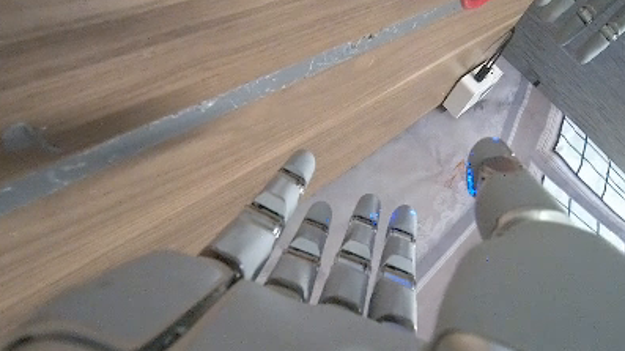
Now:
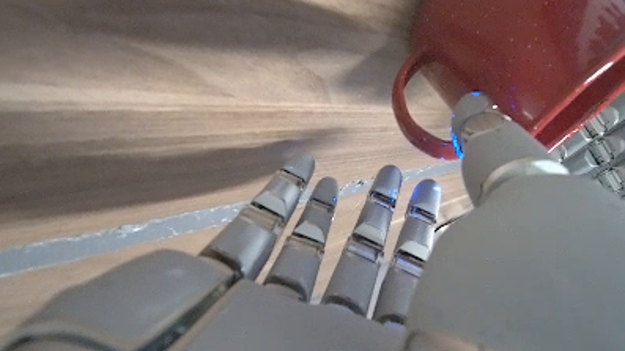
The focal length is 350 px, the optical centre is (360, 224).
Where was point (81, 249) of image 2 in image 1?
[182, 125]
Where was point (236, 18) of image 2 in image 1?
out of view
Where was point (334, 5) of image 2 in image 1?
out of view
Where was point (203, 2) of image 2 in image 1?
out of view
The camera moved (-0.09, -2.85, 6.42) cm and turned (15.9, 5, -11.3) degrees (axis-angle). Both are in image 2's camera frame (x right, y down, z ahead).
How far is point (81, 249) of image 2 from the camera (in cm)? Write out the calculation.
Same point in image 1: (182, 125)
Lens distortion: small, but non-square pixels can throw off triangulation
Depth ≈ 14.9 cm
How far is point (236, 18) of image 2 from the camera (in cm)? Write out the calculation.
Same point in image 1: out of view, so can't triangulate
Depth ≈ 10.9 cm
